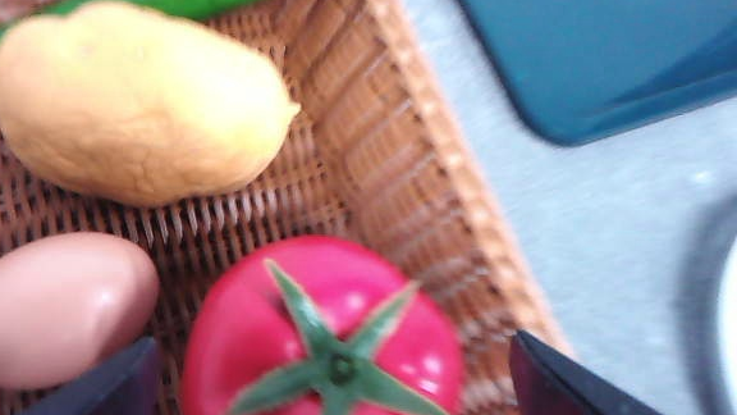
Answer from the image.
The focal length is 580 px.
[request] What's the hand-relative offset to the brown wicker basket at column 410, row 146? Give it in meters. No need to be exact.
[reply] 0.02 to the right, 0.02 up and 0.09 forward
[request] What's the hand-relative offset to the yellow lemon-like fruit? Give it in meters. No need to be exact.
[reply] 0.06 to the left, 0.04 up and 0.07 forward
[request] From the wrist camera view, is the pale egg on the gripper's left side?
[reply] Yep
[request] remaining end effector advance to the pale egg? Give it in meters. No need to be exact.
[reply] 0.04
[request] How far off are the gripper fingertips from the red tomato? Give it in meters. No need to be exact.
[reply] 0.02
